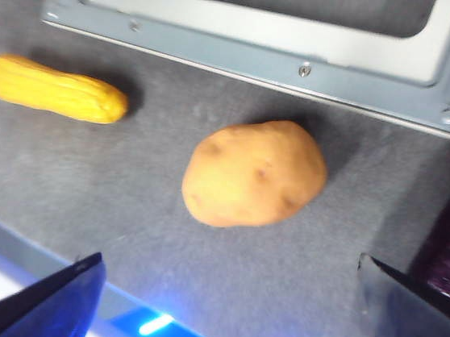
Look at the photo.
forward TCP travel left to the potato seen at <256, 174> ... 3 in
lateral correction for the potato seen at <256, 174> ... Right
